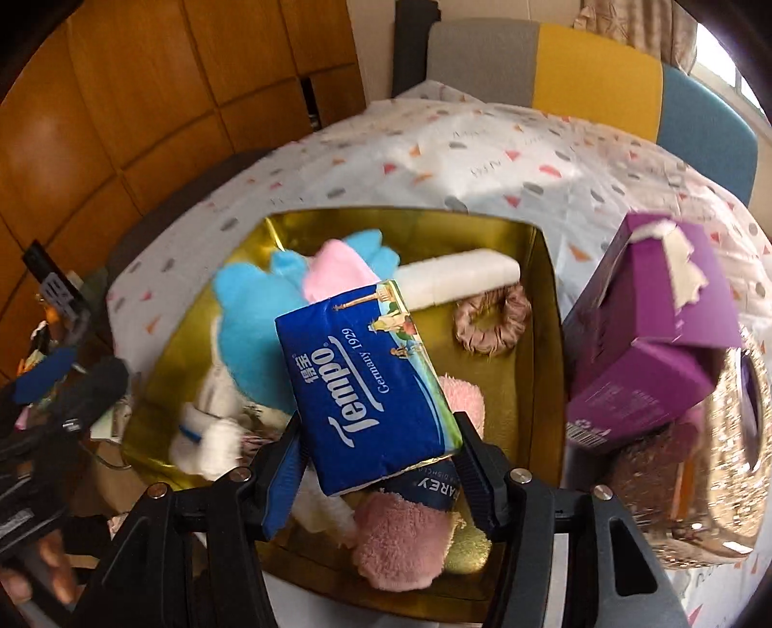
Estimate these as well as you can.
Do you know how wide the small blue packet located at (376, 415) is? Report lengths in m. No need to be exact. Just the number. 0.05
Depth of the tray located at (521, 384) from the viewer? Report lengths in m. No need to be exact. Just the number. 0.20
